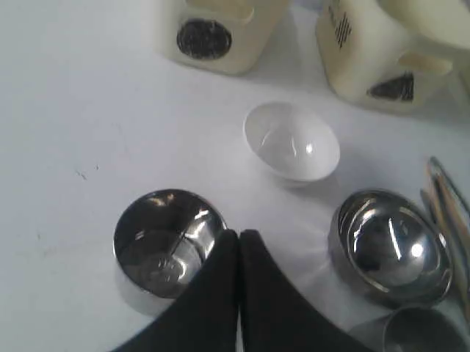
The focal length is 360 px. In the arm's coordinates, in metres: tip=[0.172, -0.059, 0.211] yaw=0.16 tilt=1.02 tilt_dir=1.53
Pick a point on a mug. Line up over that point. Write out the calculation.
Mug: at (168, 246)
Where the gripper would land: below the picture
Error right in the picture ~ 0.004 m
Error up in the picture ~ 0.082 m
Picture right, in the arm's axes = (cos(yaw), sin(yaw)) = (cos(0.16), sin(0.16)) = (0.987, 0.159)
Picture up, in the arm's axes = (-sin(yaw), cos(yaw)) = (-0.159, 0.987)
Move = error right * picture right + error up * picture up = 0.004 * (0.987, 0.159) + 0.082 * (-0.159, 0.987) = (-0.009, 0.082) m
Goal = tip + move = (0.172, -0.059) + (-0.009, 0.082) = (0.163, 0.023) m
Distance to move = sqrt((-0.009)**2 + 0.082**2) = 0.082 m
Lined up to begin with (within 0.02 m)? 0.082 >= 0.02, so no
